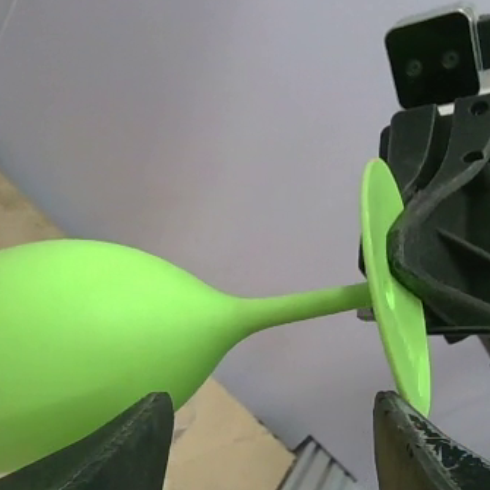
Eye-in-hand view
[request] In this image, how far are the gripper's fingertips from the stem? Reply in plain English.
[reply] It's 3.7 cm.
